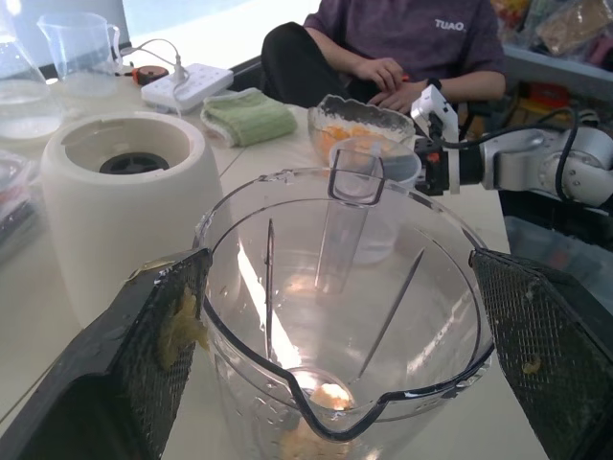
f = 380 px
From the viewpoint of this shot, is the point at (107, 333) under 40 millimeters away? no
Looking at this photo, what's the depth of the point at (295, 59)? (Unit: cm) Approximately 82.1 centimeters.
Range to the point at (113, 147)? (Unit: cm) The camera is 28.3 centimeters from the point at (113, 147).
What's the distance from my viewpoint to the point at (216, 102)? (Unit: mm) Estimated at 602 millimeters.
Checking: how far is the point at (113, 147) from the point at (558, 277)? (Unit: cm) That's roughly 29.4 centimeters.
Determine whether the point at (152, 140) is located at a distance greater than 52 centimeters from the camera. no
